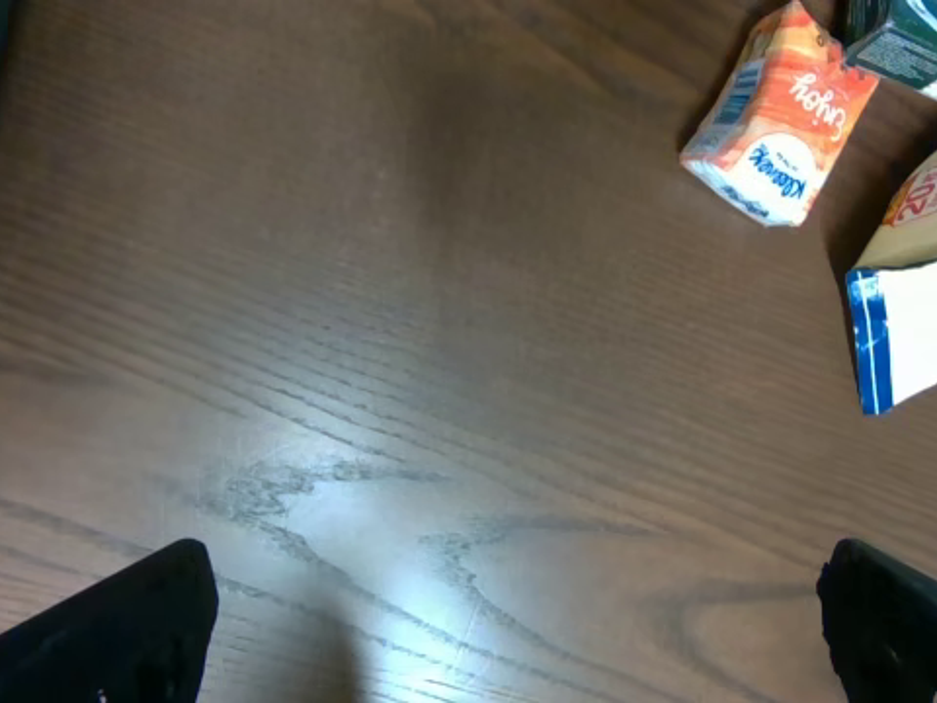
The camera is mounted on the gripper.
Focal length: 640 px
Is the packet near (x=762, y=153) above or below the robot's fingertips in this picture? Above.
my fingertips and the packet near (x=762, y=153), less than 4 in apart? No.
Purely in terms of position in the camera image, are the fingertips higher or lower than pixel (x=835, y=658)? Higher.
